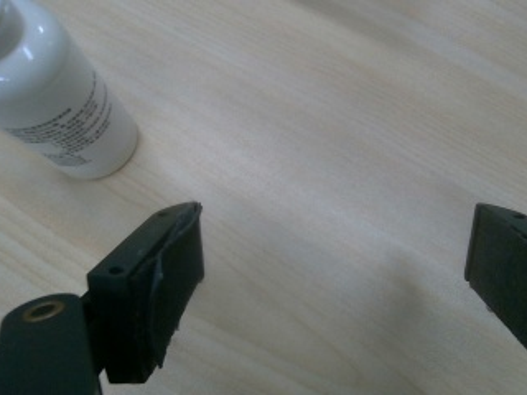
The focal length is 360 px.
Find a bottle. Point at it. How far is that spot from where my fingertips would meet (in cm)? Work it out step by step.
Where the fingertips would meet: pixel (329, 218), depth ≈ 11.2 cm
Bottle: pixel (43, 91), depth ≈ 8.3 cm
Forward = object depth - fingertip depth = 8.3 - 11.2 = -2.9 cm
Right of the fingertips ≈ -6.9 cm
Down from the fingertips ≈ -3.1 cm
Total distance = √(forward² + right² + down²) = √((-2.9)² + (-6.9)² + (-3.1)²) = 8.1 cm
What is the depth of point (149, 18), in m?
0.148
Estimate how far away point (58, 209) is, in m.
0.123
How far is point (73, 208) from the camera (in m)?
0.123
